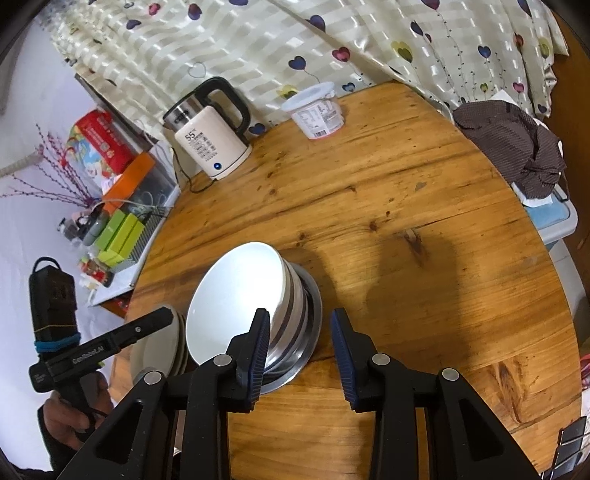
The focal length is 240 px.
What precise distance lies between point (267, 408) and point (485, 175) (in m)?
0.34

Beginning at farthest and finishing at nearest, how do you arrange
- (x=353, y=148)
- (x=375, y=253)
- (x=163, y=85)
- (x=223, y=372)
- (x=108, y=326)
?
(x=108, y=326) → (x=163, y=85) → (x=353, y=148) → (x=375, y=253) → (x=223, y=372)

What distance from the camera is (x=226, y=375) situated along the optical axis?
70mm

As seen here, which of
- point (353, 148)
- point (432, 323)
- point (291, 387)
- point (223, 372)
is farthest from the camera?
point (353, 148)

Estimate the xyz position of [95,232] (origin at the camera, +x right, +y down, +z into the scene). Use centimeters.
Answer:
(-67.8, -3.7, 58.8)

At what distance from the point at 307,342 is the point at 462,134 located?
1.113ft

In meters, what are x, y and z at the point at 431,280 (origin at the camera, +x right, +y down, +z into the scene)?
(0.116, 0.033, 0.174)

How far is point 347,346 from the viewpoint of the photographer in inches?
3.41

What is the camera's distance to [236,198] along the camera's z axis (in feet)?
1.50

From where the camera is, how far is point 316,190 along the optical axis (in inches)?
13.19

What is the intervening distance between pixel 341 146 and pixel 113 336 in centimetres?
40.8

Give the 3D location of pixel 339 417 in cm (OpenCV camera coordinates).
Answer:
(3.5, 13.8, 14.3)

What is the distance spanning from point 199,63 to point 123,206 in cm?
54.7

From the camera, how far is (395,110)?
37.3 centimetres

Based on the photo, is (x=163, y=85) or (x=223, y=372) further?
(x=163, y=85)

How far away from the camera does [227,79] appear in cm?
50.7

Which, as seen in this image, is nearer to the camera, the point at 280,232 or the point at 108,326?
the point at 280,232

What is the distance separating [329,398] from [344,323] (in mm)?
105

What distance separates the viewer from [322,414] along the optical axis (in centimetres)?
15.2

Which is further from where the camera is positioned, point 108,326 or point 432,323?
point 108,326

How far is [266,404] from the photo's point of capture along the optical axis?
0.18m

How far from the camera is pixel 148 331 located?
0.17 metres

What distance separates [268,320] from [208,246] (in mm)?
325
